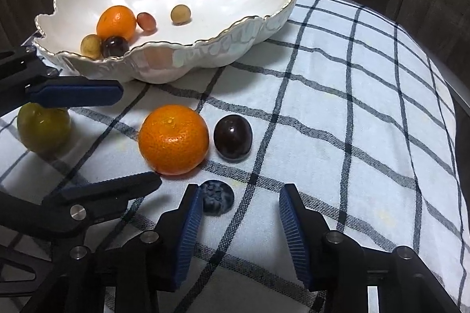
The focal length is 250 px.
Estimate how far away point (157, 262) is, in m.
0.069
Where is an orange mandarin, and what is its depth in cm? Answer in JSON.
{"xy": [173, 139], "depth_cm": 13.4}
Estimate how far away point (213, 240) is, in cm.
12.7
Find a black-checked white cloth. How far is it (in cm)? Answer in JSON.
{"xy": [356, 128], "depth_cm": 17.4}
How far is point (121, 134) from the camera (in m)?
0.173
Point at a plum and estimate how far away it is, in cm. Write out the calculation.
Position in the image: (232, 137)
Edges: (233, 114), (233, 162)
Size in pixels = 162 - 114 = 48 px
Physical size ≈ 3.1 cm
Distance from the camera = focal length × physical size / size in pixels = 250 × 3.1 / 48 = 16.1 cm
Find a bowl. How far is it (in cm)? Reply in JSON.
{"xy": [236, 36], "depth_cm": 15.5}
